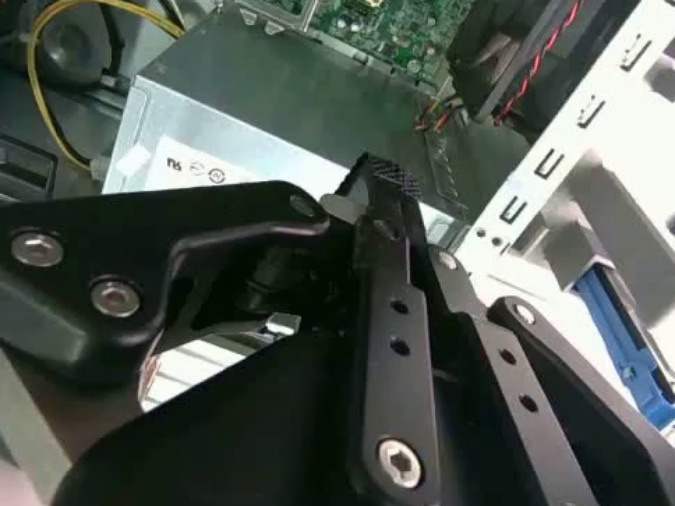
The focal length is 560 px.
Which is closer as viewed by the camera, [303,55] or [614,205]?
[303,55]

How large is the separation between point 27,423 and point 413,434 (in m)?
0.047

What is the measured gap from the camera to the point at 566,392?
101mm

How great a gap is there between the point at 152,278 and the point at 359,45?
0.917 feet

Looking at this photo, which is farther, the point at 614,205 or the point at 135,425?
the point at 614,205

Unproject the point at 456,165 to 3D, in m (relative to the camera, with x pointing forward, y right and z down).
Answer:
(0.258, 0.056, -0.041)

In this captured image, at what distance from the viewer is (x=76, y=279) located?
72 mm

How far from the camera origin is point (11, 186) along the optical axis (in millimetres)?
231

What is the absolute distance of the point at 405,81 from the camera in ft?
1.098

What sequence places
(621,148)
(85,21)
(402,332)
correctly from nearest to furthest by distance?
(402,332), (85,21), (621,148)

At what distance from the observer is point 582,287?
379 millimetres

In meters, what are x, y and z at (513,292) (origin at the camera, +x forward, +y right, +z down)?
(0.447, 0.142, 0.031)

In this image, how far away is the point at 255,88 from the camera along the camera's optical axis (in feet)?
0.778

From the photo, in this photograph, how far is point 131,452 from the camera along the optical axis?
0.198ft

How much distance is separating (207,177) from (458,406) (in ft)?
0.525

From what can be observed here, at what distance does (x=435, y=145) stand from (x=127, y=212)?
209 millimetres

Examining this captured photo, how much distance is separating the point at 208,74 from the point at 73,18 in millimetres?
165

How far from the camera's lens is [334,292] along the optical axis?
4.41 inches

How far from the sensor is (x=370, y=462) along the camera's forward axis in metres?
0.063

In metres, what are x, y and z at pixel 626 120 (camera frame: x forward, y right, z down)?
(0.351, 0.188, -0.086)

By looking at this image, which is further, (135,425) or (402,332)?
(402,332)

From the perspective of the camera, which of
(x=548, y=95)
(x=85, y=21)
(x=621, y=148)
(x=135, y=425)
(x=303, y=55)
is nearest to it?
(x=135, y=425)
